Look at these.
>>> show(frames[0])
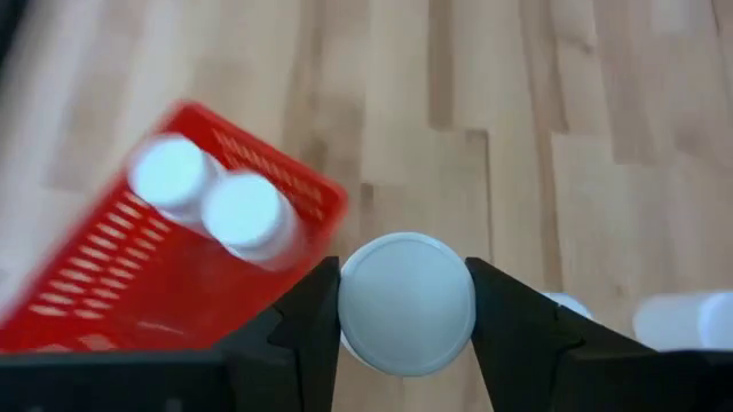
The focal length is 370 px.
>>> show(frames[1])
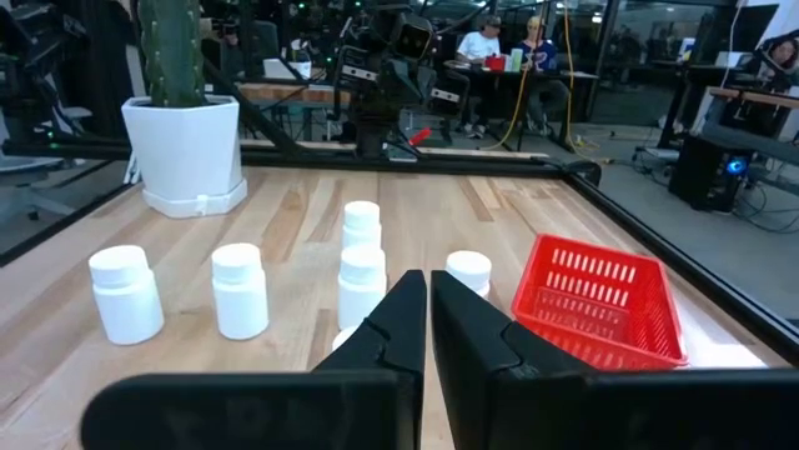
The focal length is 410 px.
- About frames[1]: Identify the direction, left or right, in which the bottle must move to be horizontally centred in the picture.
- right
